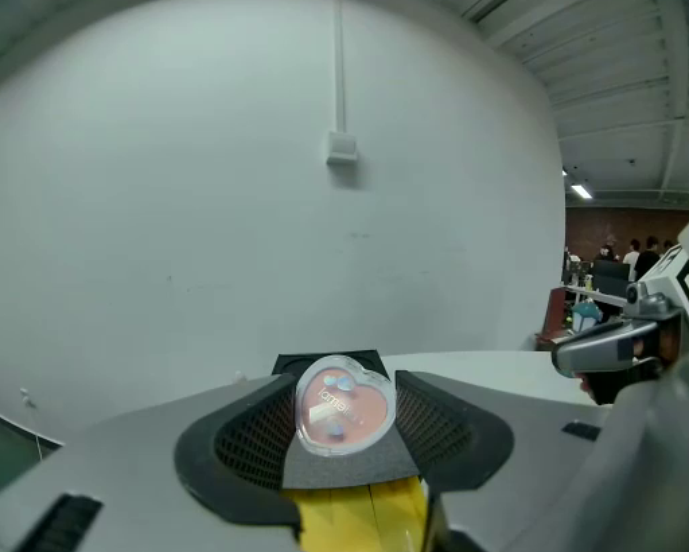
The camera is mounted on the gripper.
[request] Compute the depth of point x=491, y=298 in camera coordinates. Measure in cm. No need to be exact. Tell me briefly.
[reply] That's 92 centimeters.
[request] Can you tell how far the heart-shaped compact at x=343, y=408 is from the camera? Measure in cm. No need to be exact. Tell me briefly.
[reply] The heart-shaped compact at x=343, y=408 sits about 10 centimeters away.
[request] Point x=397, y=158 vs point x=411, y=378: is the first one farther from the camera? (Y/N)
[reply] Y
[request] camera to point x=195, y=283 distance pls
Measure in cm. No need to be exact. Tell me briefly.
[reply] 52 centimeters or so.
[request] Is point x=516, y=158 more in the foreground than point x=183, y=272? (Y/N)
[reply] N
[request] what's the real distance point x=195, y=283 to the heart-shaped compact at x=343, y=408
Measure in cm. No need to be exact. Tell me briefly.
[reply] About 61 centimeters, straight-line.
